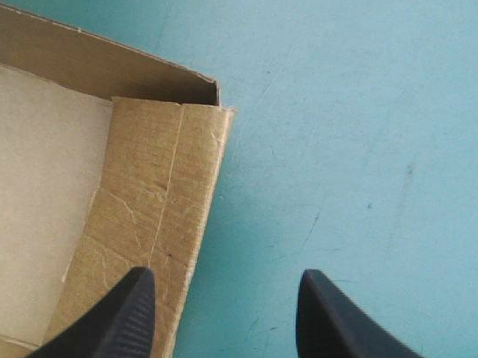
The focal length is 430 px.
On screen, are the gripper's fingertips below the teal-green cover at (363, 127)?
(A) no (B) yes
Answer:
(B)
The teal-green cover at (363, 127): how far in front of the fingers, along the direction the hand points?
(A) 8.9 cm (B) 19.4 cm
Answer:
(B)
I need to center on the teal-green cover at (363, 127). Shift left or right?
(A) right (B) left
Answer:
(A)
